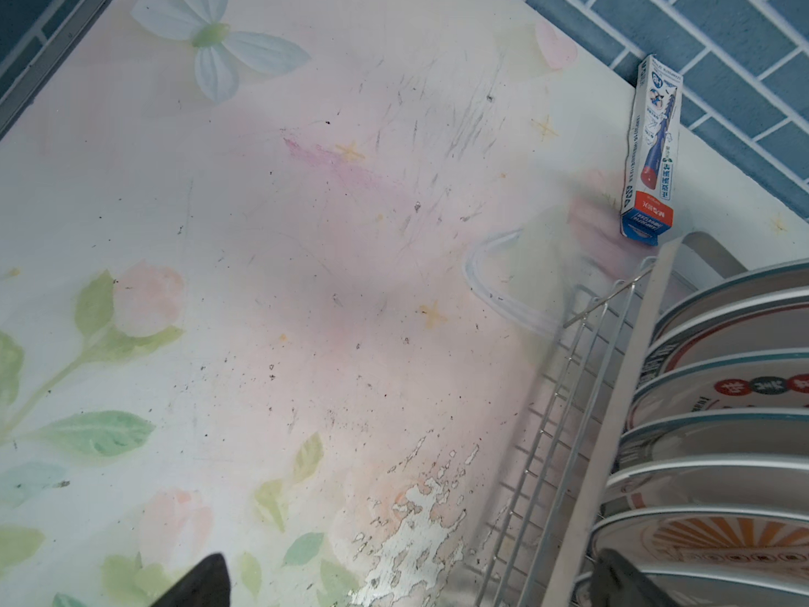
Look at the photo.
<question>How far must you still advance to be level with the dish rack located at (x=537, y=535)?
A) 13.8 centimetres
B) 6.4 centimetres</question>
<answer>A</answer>
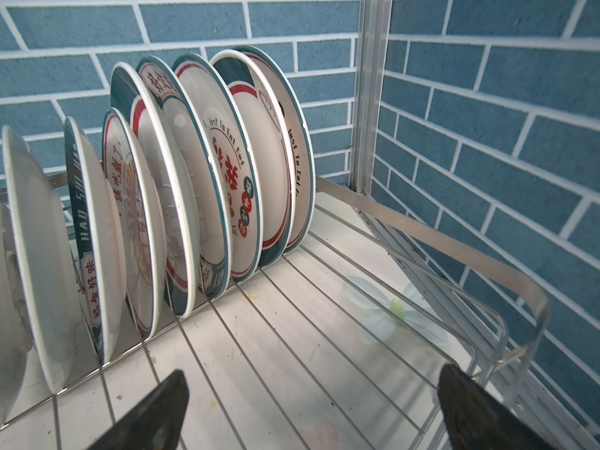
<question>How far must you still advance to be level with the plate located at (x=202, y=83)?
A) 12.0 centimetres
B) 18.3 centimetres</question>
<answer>B</answer>
